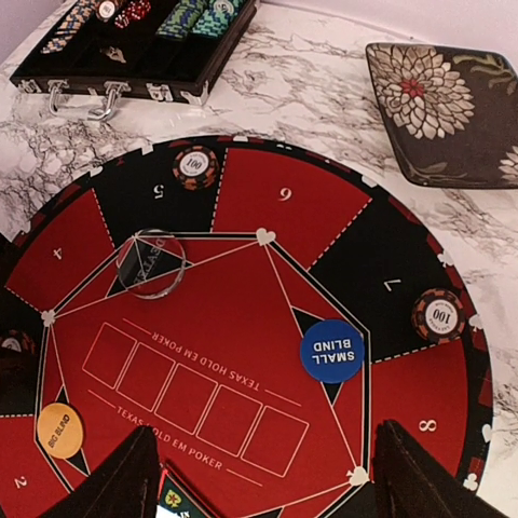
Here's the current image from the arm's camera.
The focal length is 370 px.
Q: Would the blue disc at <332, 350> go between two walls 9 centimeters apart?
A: Yes
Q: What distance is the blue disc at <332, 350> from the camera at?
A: It's about 0.268 meters away.
